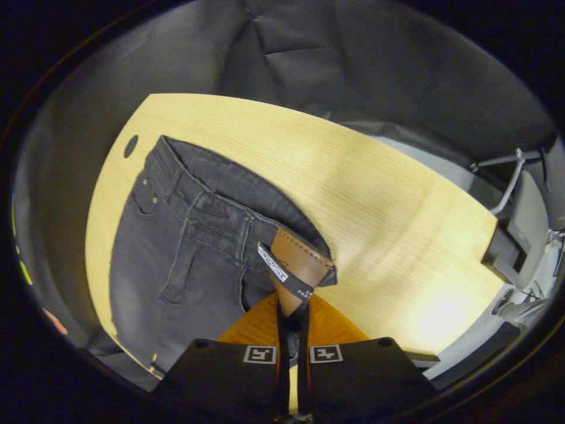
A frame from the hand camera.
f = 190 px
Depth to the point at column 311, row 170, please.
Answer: 16 centimetres from the camera.
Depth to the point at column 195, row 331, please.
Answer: 16 centimetres from the camera.
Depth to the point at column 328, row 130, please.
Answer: 16 centimetres from the camera.
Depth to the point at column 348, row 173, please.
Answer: 15 centimetres from the camera.
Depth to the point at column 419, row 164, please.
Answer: 13 centimetres from the camera.
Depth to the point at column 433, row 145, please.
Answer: 66 centimetres from the camera.
